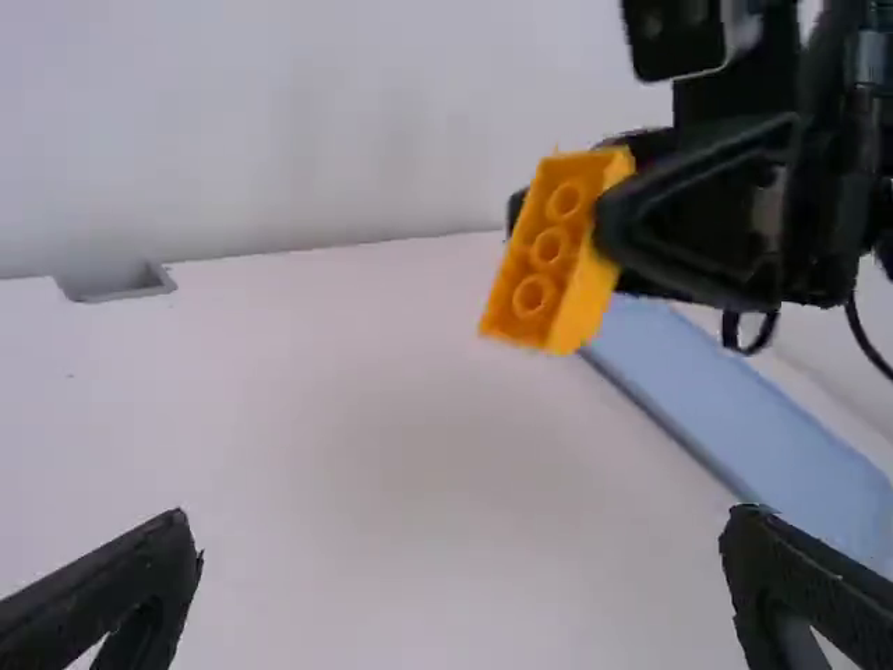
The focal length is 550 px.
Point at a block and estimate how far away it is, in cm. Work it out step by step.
Position in the image: (547, 258)
Opposite edges: (531, 348), (603, 149)
Apparent size = sqrt((603 - 531)^2 + (348 - 149)^2) = 212 px
True size: about 6.5 cm
Distance from the camera = focal length * true size / apparent size = 550 * 6.5 / 212 = 16.9 cm
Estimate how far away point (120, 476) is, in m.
0.267
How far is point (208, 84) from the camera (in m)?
0.356
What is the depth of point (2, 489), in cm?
24.1
